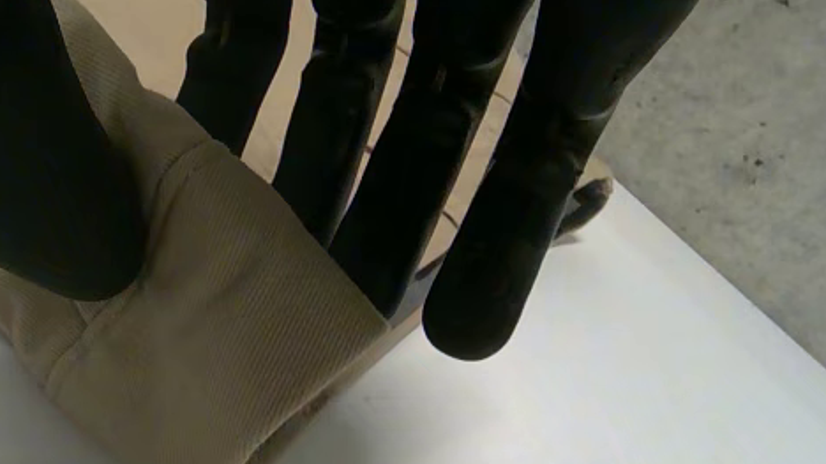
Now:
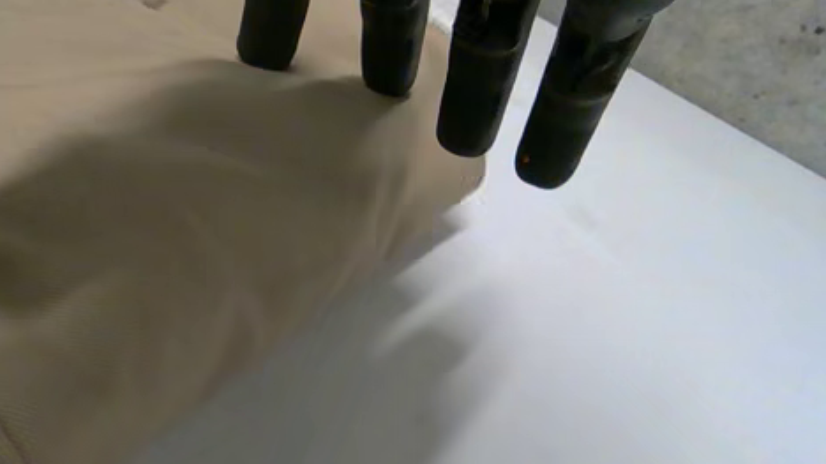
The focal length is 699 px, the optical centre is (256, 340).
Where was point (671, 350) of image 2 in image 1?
[559, 379]
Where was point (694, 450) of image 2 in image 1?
[554, 462]
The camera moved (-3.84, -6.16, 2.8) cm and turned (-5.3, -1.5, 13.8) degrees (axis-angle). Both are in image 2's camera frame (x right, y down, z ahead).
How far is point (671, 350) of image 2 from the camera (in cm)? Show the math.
In image 1: (559, 379)
Lens distortion: small
Without the rotation = (559, 379) rotated by (5.3, 1.5, -13.8) degrees = (575, 238)
Disparity in y = 238 − 350 = -112 px
Pixels from centre = 238 − 340 = -102 px
Depth = (focal length × move down − pixels from centre × move ahead) ÷ disparity = (699 × (-6.16) − (-102) × 2.8) ÷ (-112) = (-4305.84 − (-285.6)) ÷ (-112) = -4020.24 ÷ (-112) = 35.9 cm
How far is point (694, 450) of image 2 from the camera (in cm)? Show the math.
In image 1: (554, 462)
Lens distortion: small
Without the rotation = (554, 462) rotated by (5.3, 1.5, -13.8) degrees = (586, 321)
Disparity in y = 321 − 450 = -129 px
Pixels from centre = 321 − 340 = -19 px
Depth = (focal length × move down − pixels from centre × move ahead) ÷ disparity = (699 × (-6.16) − (-19) × 2.8) ÷ (-129) = (-4305.84 − (-53.2)) ÷ (-129) = -4252.64 ÷ (-129) = 33.0 cm
